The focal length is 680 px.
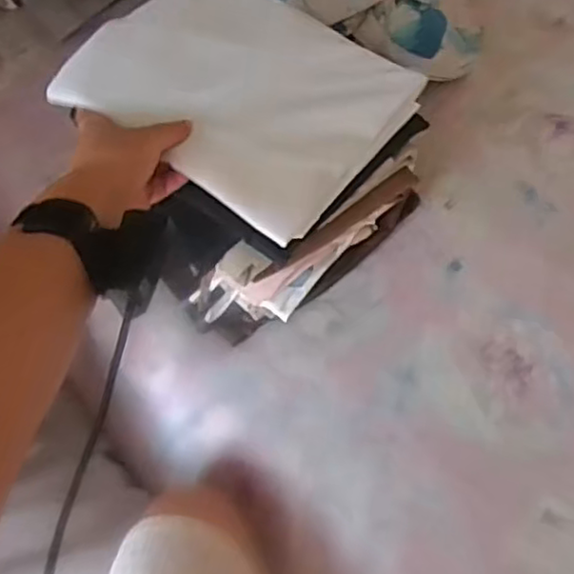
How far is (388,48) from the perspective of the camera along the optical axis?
0.915 meters

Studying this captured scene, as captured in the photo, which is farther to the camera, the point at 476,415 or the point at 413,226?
the point at 413,226

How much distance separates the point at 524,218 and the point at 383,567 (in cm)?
40.6

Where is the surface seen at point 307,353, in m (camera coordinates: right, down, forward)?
(0.025, 0.065, 0.731)

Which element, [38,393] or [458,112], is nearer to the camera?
[38,393]

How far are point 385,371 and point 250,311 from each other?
0.500 feet

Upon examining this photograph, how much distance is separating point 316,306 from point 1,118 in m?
0.570

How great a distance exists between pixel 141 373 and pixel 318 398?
0.669ft

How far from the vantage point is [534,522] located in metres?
0.621

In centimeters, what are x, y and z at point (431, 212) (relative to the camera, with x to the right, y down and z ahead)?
(17.4, -9.0, 80.1)

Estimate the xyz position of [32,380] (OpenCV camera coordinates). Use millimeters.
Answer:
(-128, 44, 376)

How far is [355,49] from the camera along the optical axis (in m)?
0.684

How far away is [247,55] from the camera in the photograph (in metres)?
0.646

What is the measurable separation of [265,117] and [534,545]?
0.447 m

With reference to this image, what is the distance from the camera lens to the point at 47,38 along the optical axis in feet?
3.320

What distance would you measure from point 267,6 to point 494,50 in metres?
0.431

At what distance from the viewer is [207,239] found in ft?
2.050

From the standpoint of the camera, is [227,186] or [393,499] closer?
[227,186]

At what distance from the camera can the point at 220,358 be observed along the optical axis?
752mm

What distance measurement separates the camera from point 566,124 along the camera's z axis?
87.3 cm

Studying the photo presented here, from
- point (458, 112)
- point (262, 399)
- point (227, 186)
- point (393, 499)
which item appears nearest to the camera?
point (227, 186)

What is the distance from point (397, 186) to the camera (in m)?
0.678

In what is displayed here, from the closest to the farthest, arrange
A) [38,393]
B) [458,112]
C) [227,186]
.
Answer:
[38,393] < [227,186] < [458,112]
